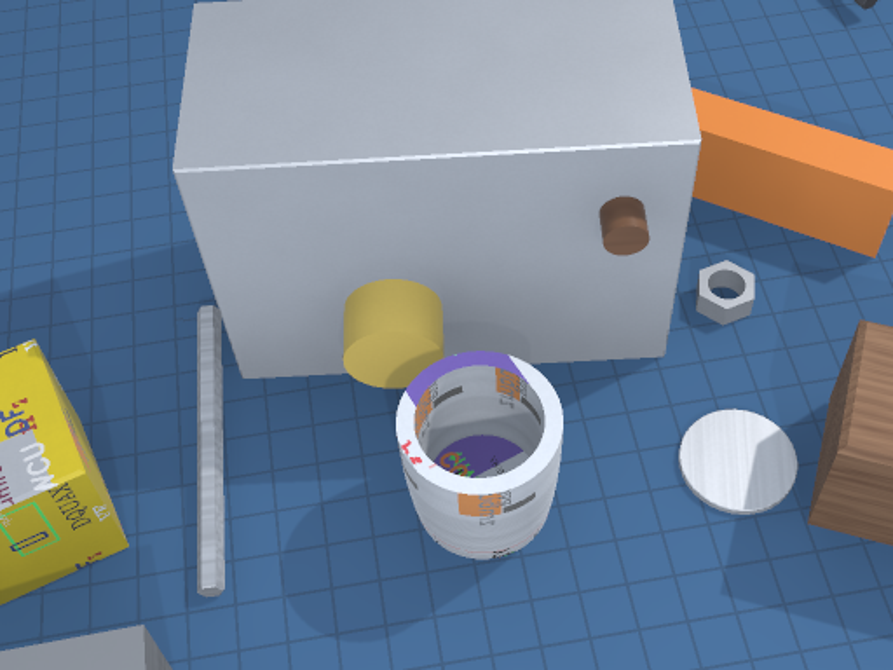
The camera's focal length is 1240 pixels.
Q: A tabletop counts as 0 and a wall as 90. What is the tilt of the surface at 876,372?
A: Roughly 0 degrees.
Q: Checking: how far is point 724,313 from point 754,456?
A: Roughly 0.04m.
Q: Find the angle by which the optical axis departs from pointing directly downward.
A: Roughly 35 degrees.
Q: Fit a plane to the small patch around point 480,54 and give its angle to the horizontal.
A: Roughly 0 degrees.
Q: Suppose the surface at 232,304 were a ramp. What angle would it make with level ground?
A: Roughly 90 degrees.
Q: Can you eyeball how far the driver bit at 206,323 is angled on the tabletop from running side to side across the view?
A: Roughly 83 degrees.
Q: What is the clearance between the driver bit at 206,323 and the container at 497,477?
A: Roughly 0.04m.
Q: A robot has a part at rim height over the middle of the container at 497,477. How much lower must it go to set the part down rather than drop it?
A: Roughly 0.03m.
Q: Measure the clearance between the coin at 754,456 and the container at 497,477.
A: Roughly 0.03m.
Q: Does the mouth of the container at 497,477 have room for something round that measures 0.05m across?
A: Nope.
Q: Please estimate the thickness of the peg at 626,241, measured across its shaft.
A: Roughly 0.01m.
